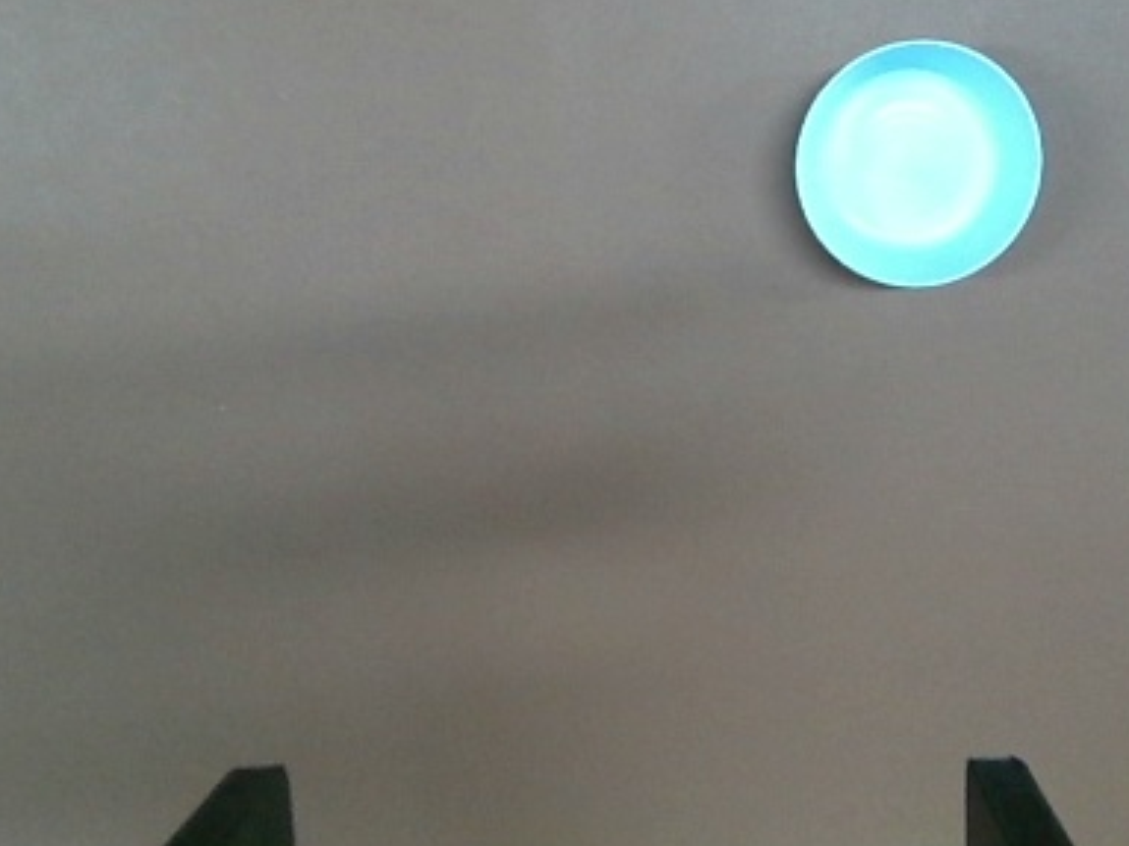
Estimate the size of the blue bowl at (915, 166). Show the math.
Real size ≈ 12.4 cm
Edges: (794, 165), (1042, 165)
Size in pixels = 1042 - 794 = 248 px
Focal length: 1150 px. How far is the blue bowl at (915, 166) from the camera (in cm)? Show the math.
Distance = focal length · real size / size in pixels = 1150 · 12.4 / 248 = 57.5 cm
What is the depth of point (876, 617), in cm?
65.6
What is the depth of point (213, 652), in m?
0.688
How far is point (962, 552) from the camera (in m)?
0.644
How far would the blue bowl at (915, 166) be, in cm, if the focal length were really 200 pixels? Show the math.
Distance = focal length · real size / size in pixels = 200 · 12.4 / 248 = 10.0 cm
